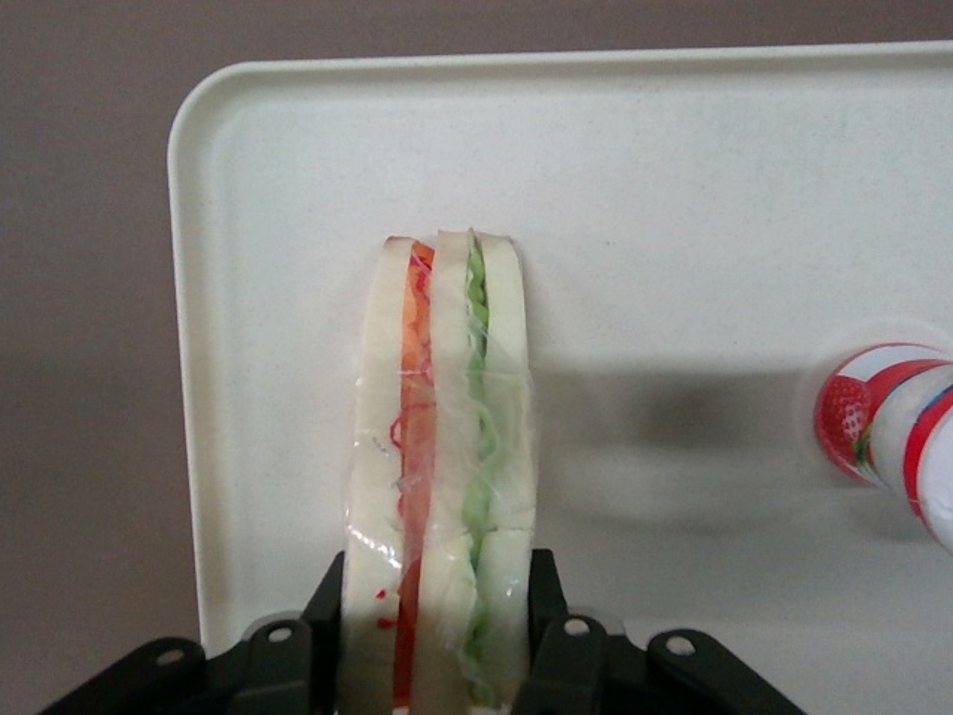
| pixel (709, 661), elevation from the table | 12.3 cm |
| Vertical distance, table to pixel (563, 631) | 11.9 cm |
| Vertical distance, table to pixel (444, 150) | 0.0 cm |
